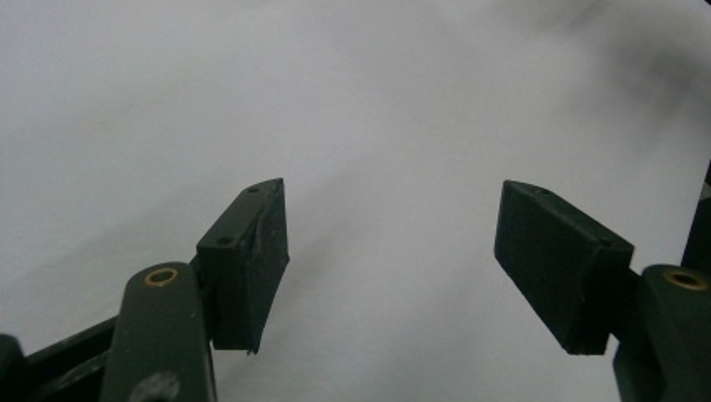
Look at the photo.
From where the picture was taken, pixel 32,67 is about 14.3 centimetres away.
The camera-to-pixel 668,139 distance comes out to 26.8 centimetres.
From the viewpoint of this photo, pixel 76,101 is 14.3 centimetres away.
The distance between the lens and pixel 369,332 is 14.1 centimetres.
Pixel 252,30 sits 18.6 centimetres from the camera.
